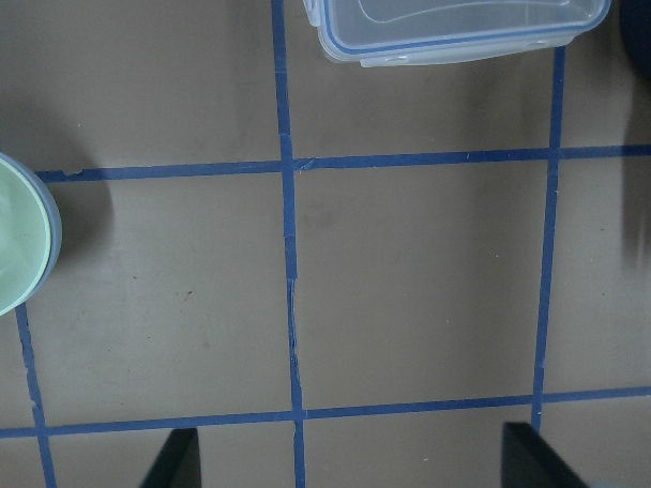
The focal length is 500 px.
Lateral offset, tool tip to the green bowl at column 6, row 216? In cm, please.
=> 27.3 to the left
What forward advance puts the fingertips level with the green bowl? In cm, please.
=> 27.3
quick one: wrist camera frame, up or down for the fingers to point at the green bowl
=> up
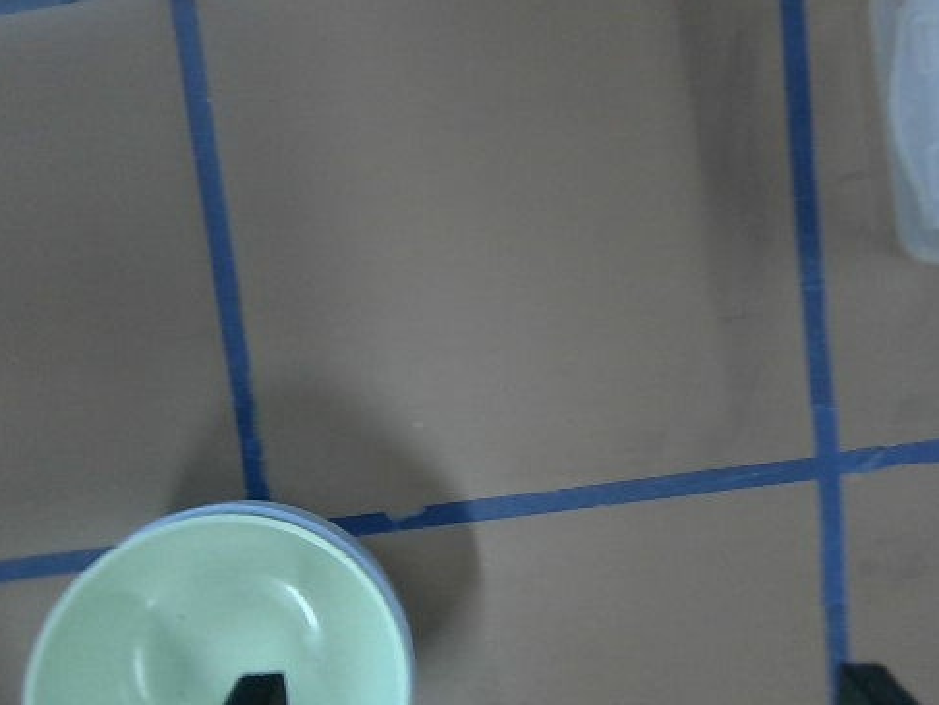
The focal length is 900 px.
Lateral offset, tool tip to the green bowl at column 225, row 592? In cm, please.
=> 12.8 to the left
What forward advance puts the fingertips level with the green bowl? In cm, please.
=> 22.5
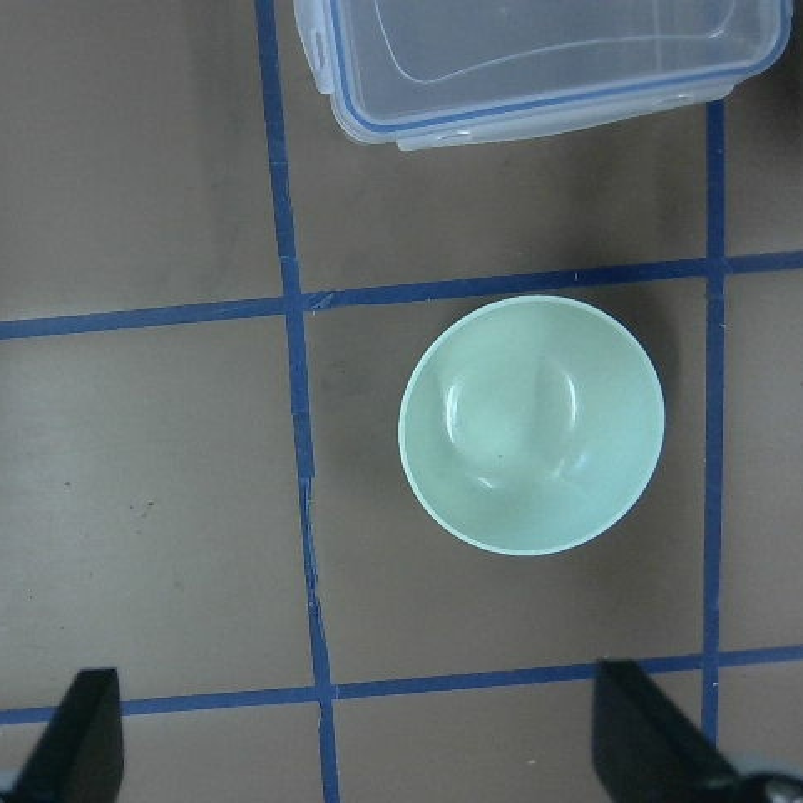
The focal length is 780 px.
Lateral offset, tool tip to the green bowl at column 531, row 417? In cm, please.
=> 12.3 to the right
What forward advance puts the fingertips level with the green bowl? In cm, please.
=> 29.2
